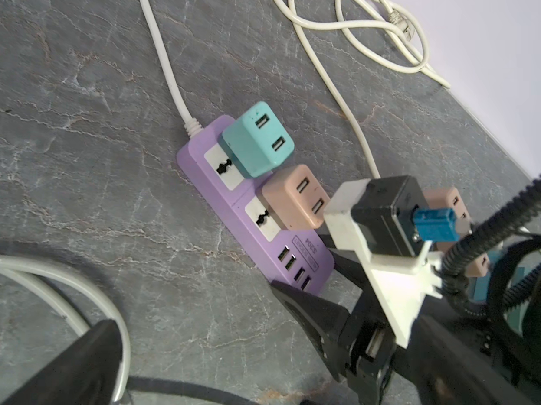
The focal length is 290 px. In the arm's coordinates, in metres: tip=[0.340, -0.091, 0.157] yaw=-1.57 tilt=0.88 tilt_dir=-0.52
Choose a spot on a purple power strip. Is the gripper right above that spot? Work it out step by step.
Purple power strip: at (312, 264)
Spot straight below the gripper: (153, 293)
Offset right in the picture: about 0.122 m
Offset up in the picture: about 0.017 m
Picture right, in the arm's axes = (cos(yaw), sin(yaw)) = (cos(-1.57), sin(-1.57)) = (0.001, -1.000)
Picture up, in the arm's axes = (-sin(yaw), cos(yaw)) = (1.000, 0.001)
Move = offset right * picture right + offset up * picture up = 0.122 * (0.001, -1.000) + 0.017 * (1.000, 0.001) = (0.017, -0.122) m
Goal = tip + move = (0.340, -0.091) + (0.017, -0.122) = (0.357, -0.213) m
Length of the move = sqrt(0.017^2 + (-0.122)^2) = 0.123 m
Lined up (within 0.02 m)? 0.123 >= 0.02, so no
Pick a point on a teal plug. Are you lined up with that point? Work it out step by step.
Teal plug: at (257, 143)
Spot straight below the gripper: (153, 293)
Offset right in the picture: about 0.042 m
Offset up in the picture: about 0.091 m
Picture right, in the arm's axes = (cos(yaw), sin(yaw)) = (cos(-1.57), sin(-1.57)) = (0.001, -1.000)
Picture up, in the arm's axes = (-sin(yaw), cos(yaw)) = (1.000, 0.001)
Move = offset right * picture right + offset up * picture up = 0.042 * (0.001, -1.000) + 0.091 * (1.000, 0.001) = (0.091, -0.042) m
Goal = tip + move = (0.340, -0.091) + (0.091, -0.042) = (0.431, -0.133) m
Length of the move = sqrt(0.091^2 + (-0.042)^2) = 0.100 m
Lined up (within 0.02 m)? 0.100 >= 0.02, so no
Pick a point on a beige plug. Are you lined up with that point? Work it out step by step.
Beige plug: at (295, 195)
Spot straight below the gripper: (153, 293)
Offset right in the picture: about 0.071 m
Offset up in the picture: about 0.061 m
Picture right, in the arm's axes = (cos(yaw), sin(yaw)) = (cos(-1.57), sin(-1.57)) = (0.001, -1.000)
Picture up, in the arm's axes = (-sin(yaw), cos(yaw)) = (1.000, 0.001)
Move = offset right * picture right + offset up * picture up = 0.071 * (0.001, -1.000) + 0.061 * (1.000, 0.001) = (0.061, -0.071) m
Goal = tip + move = (0.340, -0.091) + (0.061, -0.071) = (0.401, -0.162) m
Length of the move = sqrt(0.061^2 + (-0.071)^2) = 0.094 m
Lined up (within 0.02 m)? 0.094 >= 0.02, so no
